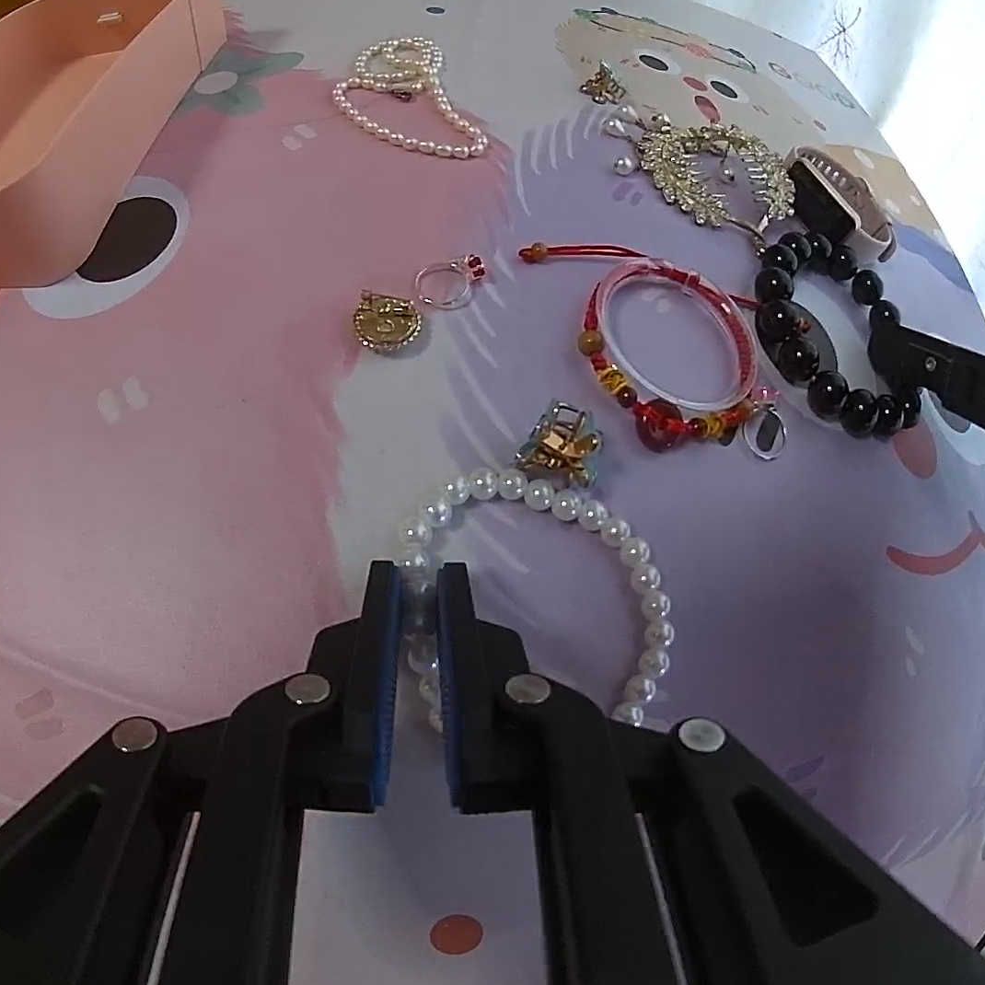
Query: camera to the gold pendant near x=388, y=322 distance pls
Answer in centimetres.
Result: Looks like 15.9 centimetres.
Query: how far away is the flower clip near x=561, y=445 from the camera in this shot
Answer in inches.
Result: The flower clip near x=561, y=445 sits about 5.6 inches away.
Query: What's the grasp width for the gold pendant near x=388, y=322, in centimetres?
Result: Approximately 2.0 centimetres.
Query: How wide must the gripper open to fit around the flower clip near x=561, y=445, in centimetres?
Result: My estimate is 1.9 centimetres.
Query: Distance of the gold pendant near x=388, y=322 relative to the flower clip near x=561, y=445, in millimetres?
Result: roughly 59 millimetres
